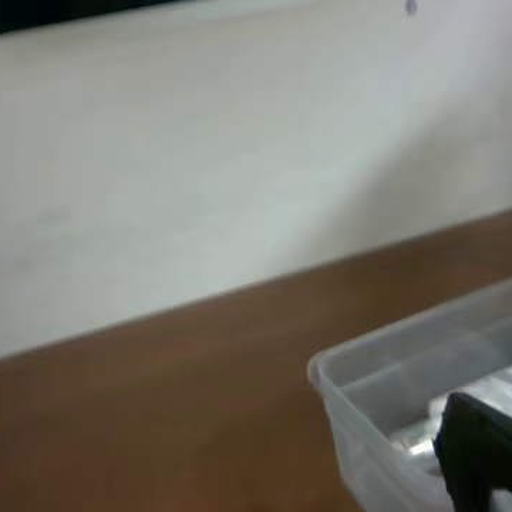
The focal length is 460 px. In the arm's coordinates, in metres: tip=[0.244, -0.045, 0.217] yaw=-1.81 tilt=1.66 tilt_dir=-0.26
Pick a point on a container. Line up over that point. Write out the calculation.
Container: at (511, 324)
Going straight down, the gripper lands: below the image
Gap right in the image: about 0.217 m
Gap up in the image: about 0.265 m
Image right, in the arm's axes = (cos(yaw), sin(yaw)) = (cos(-1.81), sin(-1.81)) = (-0.237, -0.972)
Image up, in the arm's axes = (-sin(yaw), cos(yaw)) = (0.972, -0.237)
Move = gap right * image right + gap up * image up = 0.217 * (-0.237, -0.972) + 0.265 * (0.972, -0.237) = (0.206, -0.274) m
New position = tip + move = (0.244, -0.045) + (0.206, -0.274) = (0.450, -0.319) m
Length of the move = sqrt(0.206^2 + (-0.274)^2) = 0.343 m
Lined up to begin with (within 0.02 m)? 0.343 >= 0.02, so no
